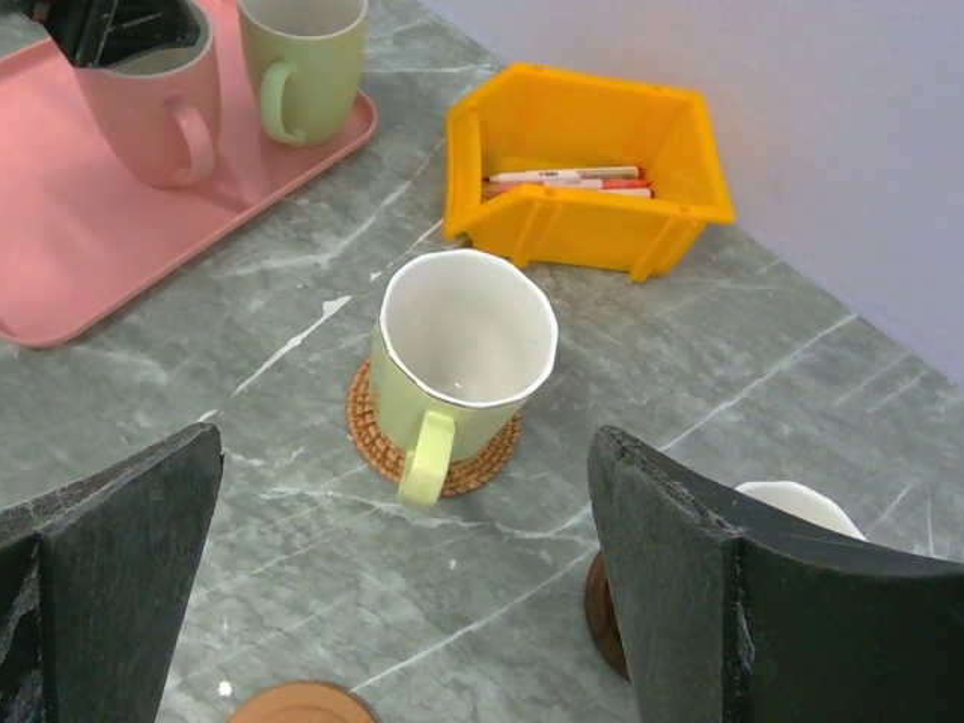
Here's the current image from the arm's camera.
Q: Laying a cloth over one half of the frame, right or left, which half leaves the pale pink cup seen at (152, 97) covered?
A: left
Q: If this photo were flipped horizontally, would the pale green cup seen at (291, 48) appear on the right or left side of the gripper?
A: right
Q: Drag the pale green cup seen at (291, 48) horizontally toward the nearest side edge of the frame. Which of its sides is at the back, right or left?
A: right
Q: With the gripper at the image centre, which of its sides is more likely to bump the pale pink cup seen at (152, 97), right or left?
A: left
